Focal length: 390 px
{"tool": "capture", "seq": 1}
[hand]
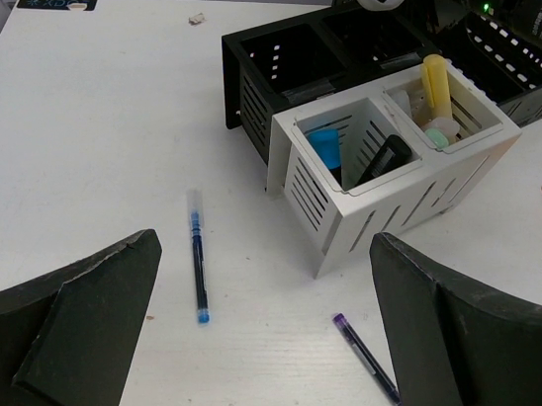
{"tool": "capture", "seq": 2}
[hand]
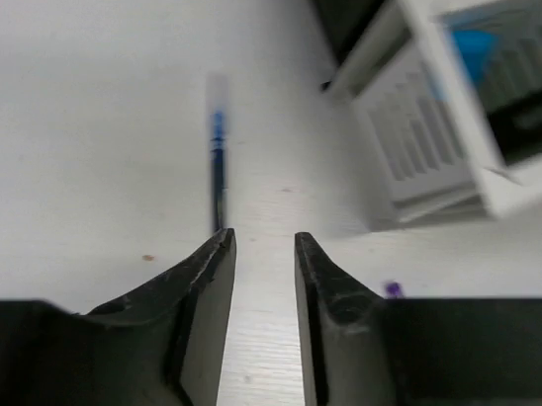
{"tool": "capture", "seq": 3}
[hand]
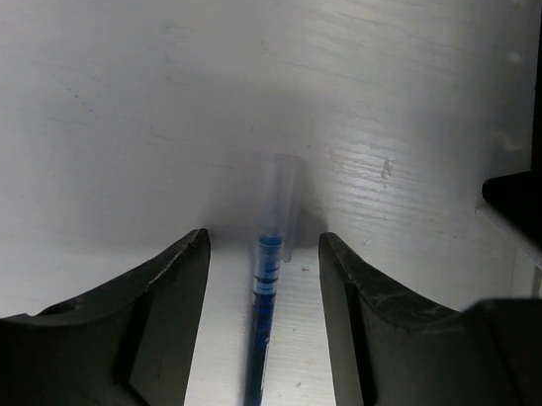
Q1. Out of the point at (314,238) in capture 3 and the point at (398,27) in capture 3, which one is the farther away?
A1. the point at (314,238) in capture 3

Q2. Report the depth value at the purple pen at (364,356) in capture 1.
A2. 13.6 in

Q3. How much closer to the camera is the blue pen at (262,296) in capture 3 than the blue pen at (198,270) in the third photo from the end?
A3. 8.6 in

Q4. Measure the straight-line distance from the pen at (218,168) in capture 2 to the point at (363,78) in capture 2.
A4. 4.6 in

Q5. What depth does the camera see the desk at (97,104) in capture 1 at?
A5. 19.0 in

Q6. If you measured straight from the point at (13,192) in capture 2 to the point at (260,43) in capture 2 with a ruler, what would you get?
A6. 8.2 in

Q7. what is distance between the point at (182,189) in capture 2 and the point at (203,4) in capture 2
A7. 5.8 in

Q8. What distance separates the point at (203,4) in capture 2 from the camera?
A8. 11.9 in

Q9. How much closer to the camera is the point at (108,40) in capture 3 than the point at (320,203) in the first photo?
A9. 7.9 in

